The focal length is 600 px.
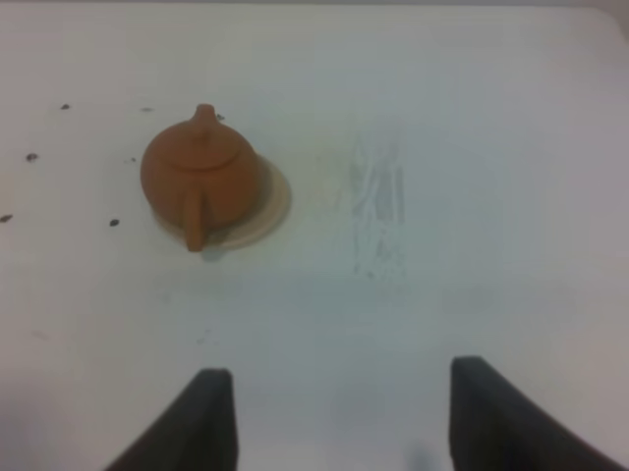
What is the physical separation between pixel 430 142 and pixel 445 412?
0.796 feet

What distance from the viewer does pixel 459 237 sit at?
17.79 inches

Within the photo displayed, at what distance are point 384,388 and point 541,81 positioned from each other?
356mm

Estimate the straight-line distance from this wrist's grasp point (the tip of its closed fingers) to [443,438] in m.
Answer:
0.265

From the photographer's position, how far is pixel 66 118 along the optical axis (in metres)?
0.540

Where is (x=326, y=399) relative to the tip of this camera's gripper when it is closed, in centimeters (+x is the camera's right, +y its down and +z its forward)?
(0.4, 7.2, 25.4)

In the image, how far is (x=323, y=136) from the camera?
1.715 feet

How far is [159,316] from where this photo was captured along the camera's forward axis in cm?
41.1

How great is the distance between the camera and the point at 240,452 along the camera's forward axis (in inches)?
13.95

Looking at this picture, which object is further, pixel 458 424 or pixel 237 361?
pixel 237 361

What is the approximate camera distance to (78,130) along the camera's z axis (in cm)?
53.0

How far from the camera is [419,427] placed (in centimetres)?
36.3

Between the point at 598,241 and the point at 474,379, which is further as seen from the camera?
the point at 598,241

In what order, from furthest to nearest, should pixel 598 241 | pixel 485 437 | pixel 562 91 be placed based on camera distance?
1. pixel 562 91
2. pixel 598 241
3. pixel 485 437

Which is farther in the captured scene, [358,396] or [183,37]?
[183,37]

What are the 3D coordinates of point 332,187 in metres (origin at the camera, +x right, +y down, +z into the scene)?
(0.013, -0.040, 0.483)

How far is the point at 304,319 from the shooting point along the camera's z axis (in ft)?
1.341

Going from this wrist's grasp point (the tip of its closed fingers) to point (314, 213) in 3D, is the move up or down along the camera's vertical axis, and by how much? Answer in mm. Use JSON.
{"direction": "up", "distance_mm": 48}

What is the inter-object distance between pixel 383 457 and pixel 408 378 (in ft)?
0.174

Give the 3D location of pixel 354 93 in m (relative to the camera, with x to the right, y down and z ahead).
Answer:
(0.035, -0.134, 0.561)

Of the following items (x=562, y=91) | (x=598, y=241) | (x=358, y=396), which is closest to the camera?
(x=358, y=396)

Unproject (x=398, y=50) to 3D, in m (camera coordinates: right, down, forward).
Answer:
(0.083, -0.188, 0.607)

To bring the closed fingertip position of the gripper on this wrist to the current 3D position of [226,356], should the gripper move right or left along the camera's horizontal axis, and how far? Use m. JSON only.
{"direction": "left", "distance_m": 0.061}

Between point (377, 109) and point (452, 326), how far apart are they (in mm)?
229

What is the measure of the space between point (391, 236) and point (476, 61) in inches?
9.74

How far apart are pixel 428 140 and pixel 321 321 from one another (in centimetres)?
20.3

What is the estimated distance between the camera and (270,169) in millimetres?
497
